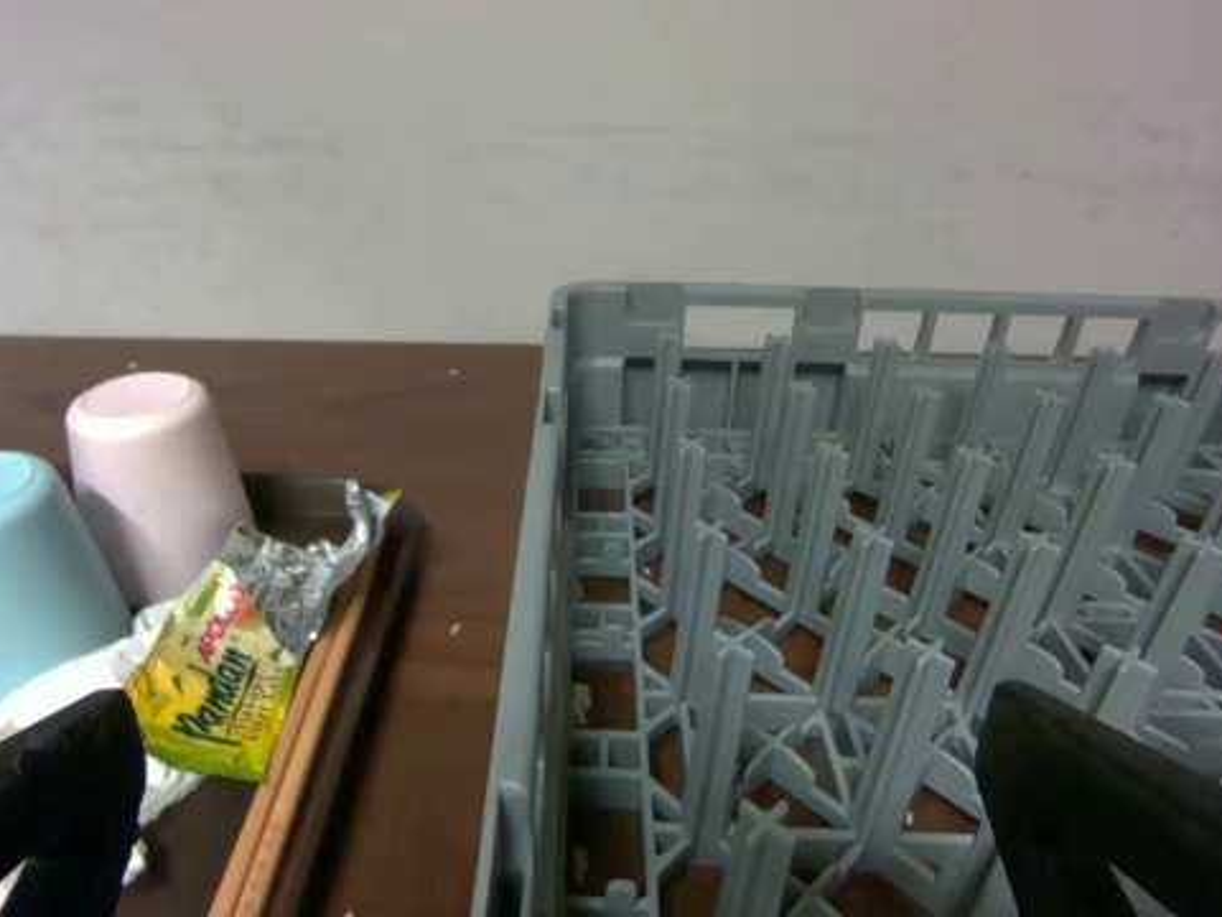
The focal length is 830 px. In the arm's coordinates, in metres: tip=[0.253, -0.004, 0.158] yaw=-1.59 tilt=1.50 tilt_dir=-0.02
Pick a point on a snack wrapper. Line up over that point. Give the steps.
Snack wrapper: at (215, 678)
Spot straight below the gripper: below the picture
Error right in the picture ≈ -0.127 m
Error up in the picture ≈ 0.156 m
Picture right, in the arm's axes = (cos(yaw), sin(yaw)) = (cos(-1.59), sin(-1.59)) = (-0.019, -1.000)
Picture up, in the arm's axes = (-sin(yaw), cos(yaw)) = (1.000, -0.019)
Move = error right × picture right + error up × picture up = -0.127 × (-0.019, -1.000) + 0.156 × (1.000, -0.019) = (0.158, 0.124) m
Target = tip + move = (0.253, -0.004) + (0.158, 0.124) = (0.411, 0.120) m
Length of the move = √(0.158² + 0.124²) = 0.201 m
Lined up already (within 0.02 m)? 0.201 ≥ 0.02, so no
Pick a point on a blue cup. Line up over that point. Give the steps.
Blue cup: at (3, 597)
Spot straight below the gripper: below the picture
Error right in the picture ≈ -0.192 m
Error up in the picture ≈ 0.154 m
Picture right, in the arm's axes = (cos(yaw), sin(yaw)) = (cos(-1.59), sin(-1.59)) = (-0.019, -1.000)
Picture up, in the arm's axes = (-sin(yaw), cos(yaw)) = (1.000, -0.019)
Move = error right × picture right + error up × picture up = -0.192 × (-0.019, -1.000) + 0.154 × (1.000, -0.019) = (0.158, 0.189) m
Target = tip + move = (0.253, -0.004) + (0.158, 0.189) = (0.411, 0.185) m
Length of the move = √(0.158² + 0.189²) = 0.246 m
Lined up already (within 0.02 m)? 0.246 ≥ 0.02, so no
